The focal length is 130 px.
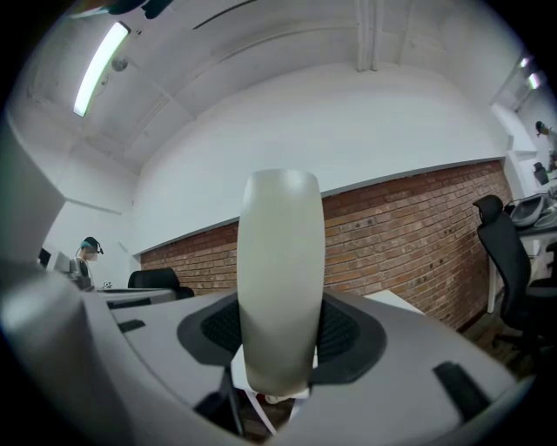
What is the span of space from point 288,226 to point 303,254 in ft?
0.064

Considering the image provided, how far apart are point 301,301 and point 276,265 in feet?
0.092

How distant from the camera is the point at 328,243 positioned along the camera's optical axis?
0.816 m

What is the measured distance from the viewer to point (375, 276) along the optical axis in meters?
0.689

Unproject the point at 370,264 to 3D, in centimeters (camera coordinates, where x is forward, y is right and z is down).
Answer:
(71.4, 56.2, 26.0)

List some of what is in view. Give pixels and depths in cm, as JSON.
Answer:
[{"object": "cream telephone handset", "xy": [280, 280], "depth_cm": 7.4}]

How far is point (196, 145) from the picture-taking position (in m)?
1.240

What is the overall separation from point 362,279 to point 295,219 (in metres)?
0.878

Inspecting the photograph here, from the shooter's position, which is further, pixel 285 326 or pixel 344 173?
pixel 344 173

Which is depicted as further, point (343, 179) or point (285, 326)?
point (343, 179)

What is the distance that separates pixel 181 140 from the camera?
141.3 cm

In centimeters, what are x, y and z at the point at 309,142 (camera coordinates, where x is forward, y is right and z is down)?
(83.1, 20.1, -56.7)

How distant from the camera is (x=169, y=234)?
3.631ft

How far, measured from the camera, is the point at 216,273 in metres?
1.022

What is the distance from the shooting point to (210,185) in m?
1.020

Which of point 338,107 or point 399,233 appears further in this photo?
point 338,107

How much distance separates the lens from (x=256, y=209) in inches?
3.59

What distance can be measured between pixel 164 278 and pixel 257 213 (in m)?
1.046
